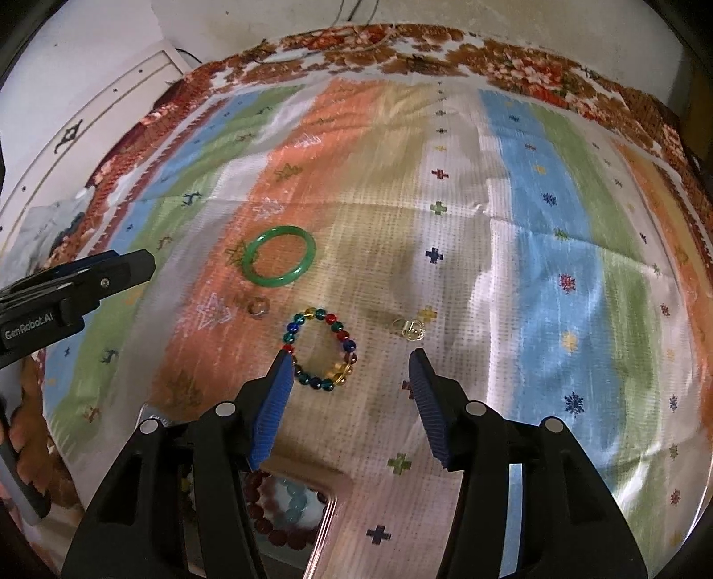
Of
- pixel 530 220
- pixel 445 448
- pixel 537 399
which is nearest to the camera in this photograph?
pixel 445 448

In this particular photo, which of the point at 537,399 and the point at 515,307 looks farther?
the point at 515,307

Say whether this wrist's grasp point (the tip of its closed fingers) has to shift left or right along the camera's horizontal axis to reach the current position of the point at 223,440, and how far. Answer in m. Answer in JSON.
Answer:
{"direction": "left", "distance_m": 0.038}

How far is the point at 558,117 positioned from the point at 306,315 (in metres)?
0.612

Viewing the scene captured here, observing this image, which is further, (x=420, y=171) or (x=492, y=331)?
(x=420, y=171)

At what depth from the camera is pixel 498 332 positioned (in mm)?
197

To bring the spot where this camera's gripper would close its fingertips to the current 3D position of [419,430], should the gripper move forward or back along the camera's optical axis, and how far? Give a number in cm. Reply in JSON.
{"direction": "forward", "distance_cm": 4.1}

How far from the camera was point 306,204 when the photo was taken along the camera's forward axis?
0.291 meters

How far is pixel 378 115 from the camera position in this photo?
0.373 metres

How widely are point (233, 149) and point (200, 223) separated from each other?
0.171m

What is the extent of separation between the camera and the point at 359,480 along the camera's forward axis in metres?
0.158

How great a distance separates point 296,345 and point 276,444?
0.082 metres

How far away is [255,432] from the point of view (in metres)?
0.071

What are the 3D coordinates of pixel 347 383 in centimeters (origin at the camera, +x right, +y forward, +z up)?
(-0.6, 19.6, -6.8)

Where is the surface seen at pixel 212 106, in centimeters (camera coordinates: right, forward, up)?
(-37.7, 52.7, 49.1)

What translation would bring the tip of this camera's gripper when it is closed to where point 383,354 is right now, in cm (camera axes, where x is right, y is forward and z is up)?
(2.0, 7.5, -1.1)

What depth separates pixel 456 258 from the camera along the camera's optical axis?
0.763ft

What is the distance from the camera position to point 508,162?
28.5cm

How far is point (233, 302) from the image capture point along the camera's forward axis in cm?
24.1

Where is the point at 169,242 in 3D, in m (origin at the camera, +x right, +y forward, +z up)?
(-0.243, 0.293, 0.065)

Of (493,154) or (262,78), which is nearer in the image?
(493,154)

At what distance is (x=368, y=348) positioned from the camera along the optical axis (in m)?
0.207

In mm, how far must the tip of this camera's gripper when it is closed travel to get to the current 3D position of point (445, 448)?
67

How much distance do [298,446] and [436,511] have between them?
4.33 inches

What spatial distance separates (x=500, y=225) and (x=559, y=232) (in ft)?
0.250

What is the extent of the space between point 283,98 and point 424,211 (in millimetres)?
439

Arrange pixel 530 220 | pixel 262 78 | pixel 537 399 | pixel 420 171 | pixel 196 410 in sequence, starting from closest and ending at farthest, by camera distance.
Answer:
pixel 537 399 < pixel 196 410 < pixel 530 220 < pixel 420 171 < pixel 262 78
